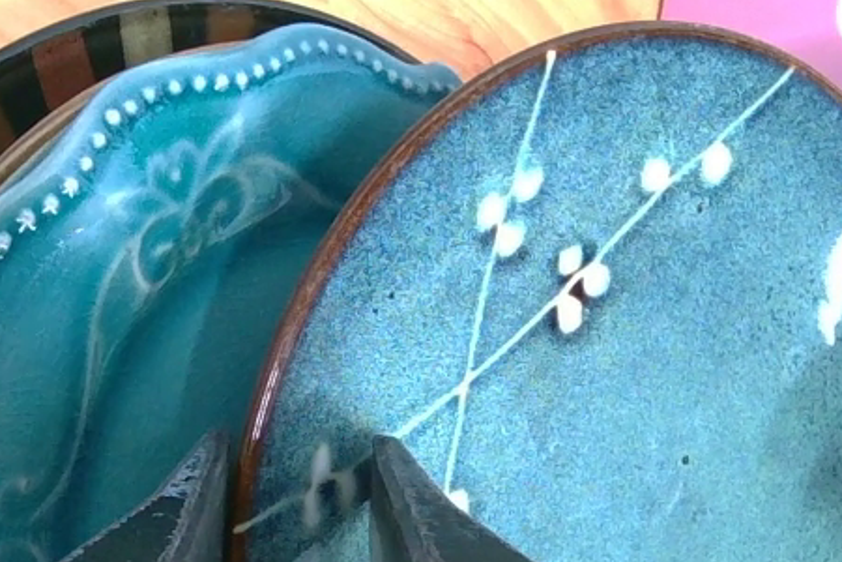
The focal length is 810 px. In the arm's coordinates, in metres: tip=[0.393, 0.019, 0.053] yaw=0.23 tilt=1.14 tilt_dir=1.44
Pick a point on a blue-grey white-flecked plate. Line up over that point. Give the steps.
Blue-grey white-flecked plate: at (631, 302)
Going straight down, the gripper lands at: (304, 452)
Error right in the image ≈ 0.069 m
Error up in the image ≈ 0.033 m
Image right, in the arm's axes = (cos(yaw), sin(yaw)) = (cos(0.23), sin(0.23)) = (0.974, 0.228)
Image up, in the arm's axes = (-sin(yaw), cos(yaw)) = (-0.228, 0.974)
Move = error right * image right + error up * image up = 0.069 * (0.974, 0.228) + 0.033 * (-0.228, 0.974) = (0.060, 0.048) m
Goal = tip + move = (0.393, 0.019) + (0.060, 0.048) = (0.453, 0.067) m
Distance to move = sqrt(0.060^2 + 0.048^2) = 0.077 m
Lined up already (within 0.02 m)? 0.077 >= 0.02, so no
